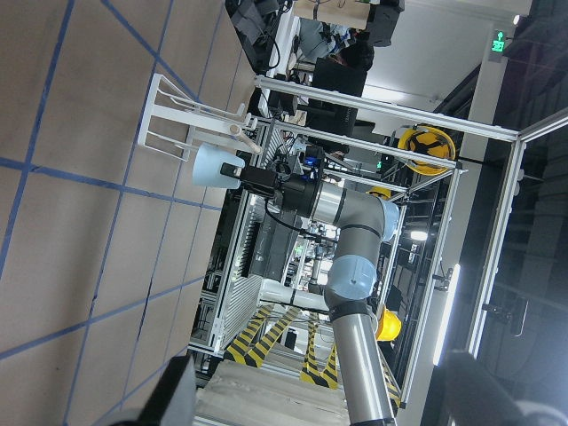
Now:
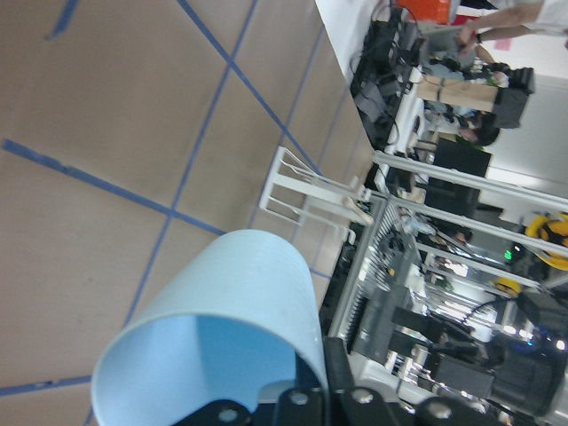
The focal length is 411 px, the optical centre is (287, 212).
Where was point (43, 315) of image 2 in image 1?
out of view
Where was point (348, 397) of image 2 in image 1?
on the gripper
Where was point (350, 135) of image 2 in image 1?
[229, 57]
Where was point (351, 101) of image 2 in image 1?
[228, 21]
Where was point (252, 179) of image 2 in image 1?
[124, 113]
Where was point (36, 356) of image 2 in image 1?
out of view
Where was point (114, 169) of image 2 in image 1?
out of view
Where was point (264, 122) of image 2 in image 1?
[131, 44]
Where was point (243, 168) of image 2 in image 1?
[112, 101]
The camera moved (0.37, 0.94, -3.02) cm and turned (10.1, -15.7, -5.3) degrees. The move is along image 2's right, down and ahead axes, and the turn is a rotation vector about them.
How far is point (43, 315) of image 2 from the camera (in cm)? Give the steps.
In image 1: out of view, so can't triangulate
Depth by eye ≈ 43.7 cm
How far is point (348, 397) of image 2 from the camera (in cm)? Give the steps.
In image 1: it moves with the camera, so can't triangulate
Depth by eye ≈ 11.3 cm
